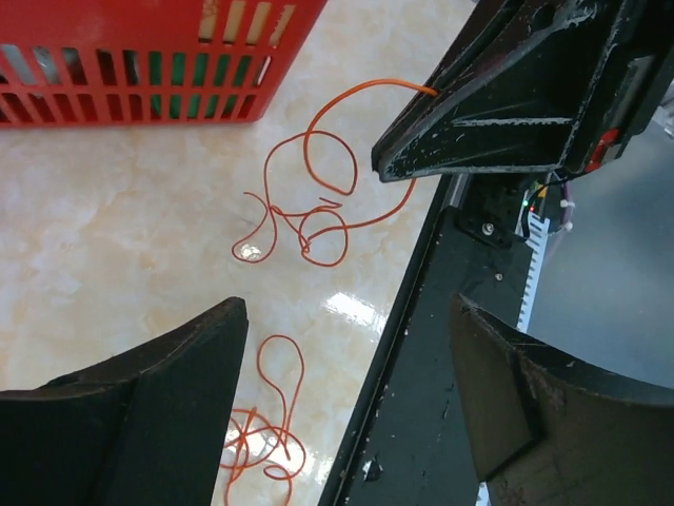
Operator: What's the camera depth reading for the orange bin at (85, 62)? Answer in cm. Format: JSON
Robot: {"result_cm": 25.5}
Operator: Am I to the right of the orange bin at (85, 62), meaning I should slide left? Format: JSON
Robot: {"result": true}
